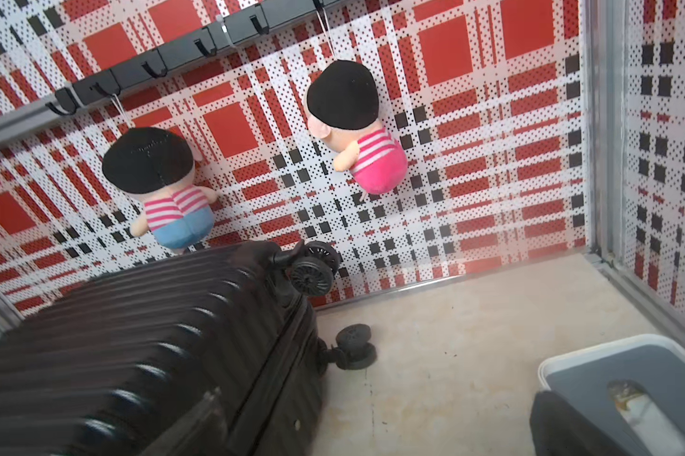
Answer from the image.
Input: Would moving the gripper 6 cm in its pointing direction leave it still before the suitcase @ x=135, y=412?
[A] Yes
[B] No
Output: [A]
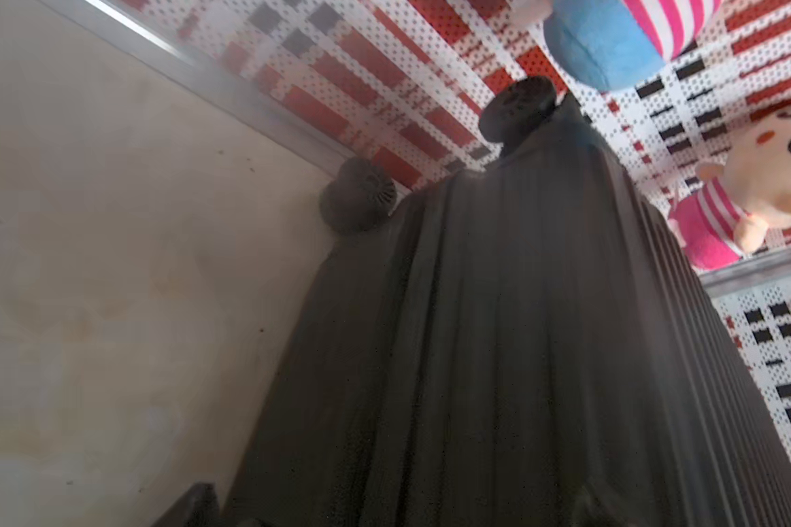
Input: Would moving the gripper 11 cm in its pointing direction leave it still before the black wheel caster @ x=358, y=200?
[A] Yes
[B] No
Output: [A]
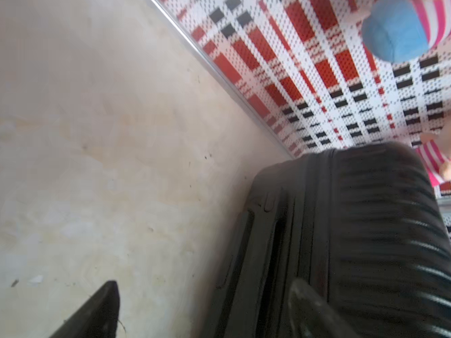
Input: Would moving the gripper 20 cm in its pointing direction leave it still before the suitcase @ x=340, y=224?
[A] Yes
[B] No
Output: [B]
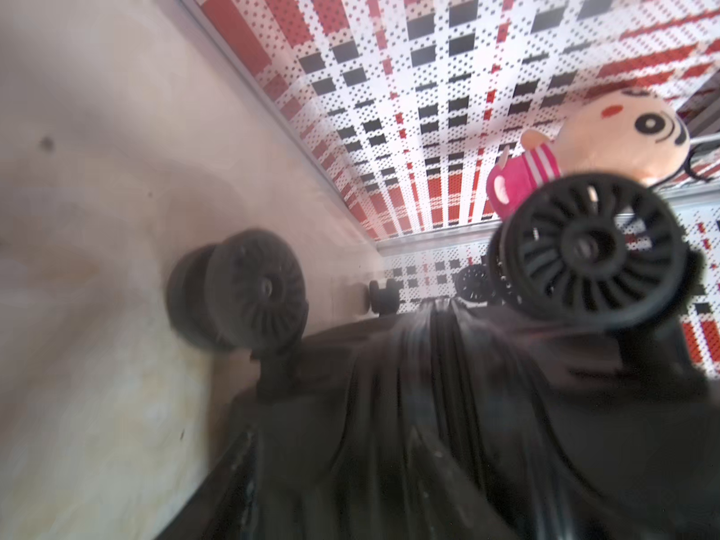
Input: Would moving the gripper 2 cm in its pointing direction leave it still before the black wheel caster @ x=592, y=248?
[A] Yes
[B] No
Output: [A]
